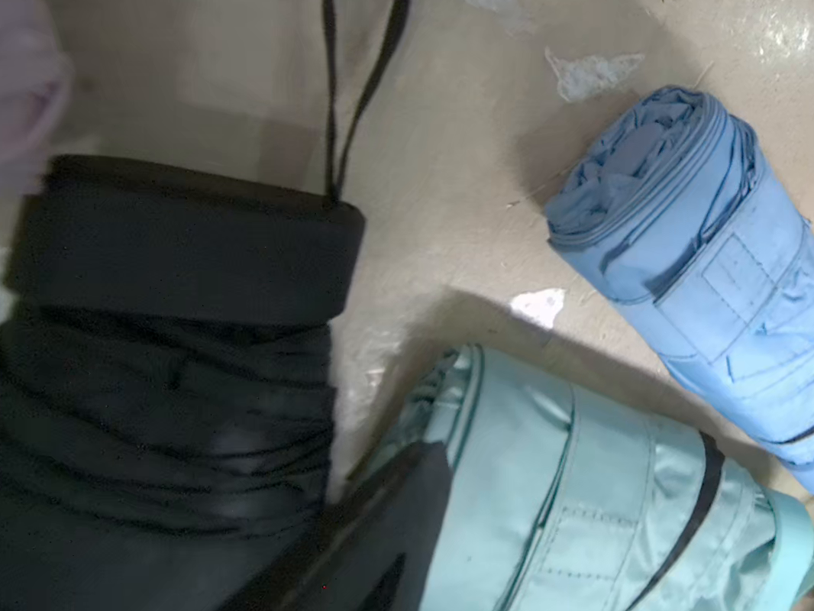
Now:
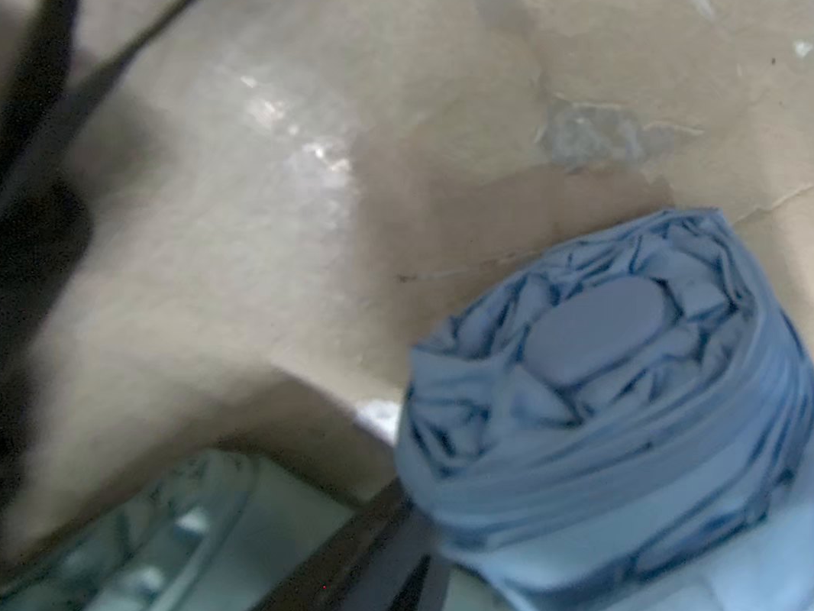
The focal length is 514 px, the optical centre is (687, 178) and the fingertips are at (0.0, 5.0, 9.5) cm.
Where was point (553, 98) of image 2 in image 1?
[559, 64]
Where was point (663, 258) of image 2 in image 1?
[650, 111]
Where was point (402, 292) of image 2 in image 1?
[514, 213]
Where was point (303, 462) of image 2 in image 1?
[495, 346]
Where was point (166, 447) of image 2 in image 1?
[411, 372]
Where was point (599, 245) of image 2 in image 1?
[615, 128]
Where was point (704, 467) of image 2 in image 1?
[709, 165]
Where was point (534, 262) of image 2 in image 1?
[583, 158]
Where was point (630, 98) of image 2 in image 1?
[598, 49]
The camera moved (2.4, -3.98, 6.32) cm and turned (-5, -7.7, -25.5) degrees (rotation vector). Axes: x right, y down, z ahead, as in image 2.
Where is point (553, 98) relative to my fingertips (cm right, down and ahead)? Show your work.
Same point in image 1: (559, 64)
Lens distortion: small
Without the rotation = (559, 64) rotated by (5, 7.7, 25.5) degrees = (697, -10)
Shift in x = 697 − 553 = 144 px
Pixels from centre = 697 − 687 = 10 px
Depth = (focal length × move right − pixels from centre × move ahead) / shift = (514 × 2.4 − 10 × 6.32) / 144 = (1233.6 − 63.2) / 144 = 1170.4 / 144 = 8.1 cm
Right of the camera = (x − centre x) × depth / focal length = (553 − 687) × 8.1 / 514 = -2.1 cm
Down from the camera = (y − centre y) × depth / focal length = (98 − 178) × 8.1 / 514 = -1.3 cm
Offset = (right, down, depth) − fingertips = (-2.1, -1.3, 8.1) − (0.0, 5.0, 9.5) = (-2.1, -6.3, -1.4) cm
Between the fingers? no
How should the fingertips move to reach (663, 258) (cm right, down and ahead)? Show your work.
Same point in image 1: (650, 111)
Lens distortion: small
Without the rotation = (650, 111) rotated by (5, 7.7, 25.5) degrees = (760, 72)
Shift in y = 72 − 258 = -186 px
Pixels from centre = 72 − 178 = -106 px
Depth = (focal length × move down − pixels from centre × move ahead) / shift = (514 × (-3.98) − (-106) × 6.32) / (-186) = (-2045.72 − (-669.92)) / (-186) = -1375.8 / (-186) = 7.4 cm
Right of the camera = (x − centre x) × depth / focal length = (663 − 687) × 7.4 / 514 = -0.3 cm
Down from the camera = (y − centre y) × depth / focal length = (258 − 178) × 7.4 / 514 = 1.2 cm
Offset = (right, down, depth) − fingertips = (-0.3, 1.2, 7.4) − (0.0, 5.0, 9.5) = (-0.3, -3.8, -2.1) cm
Between the fingers? no
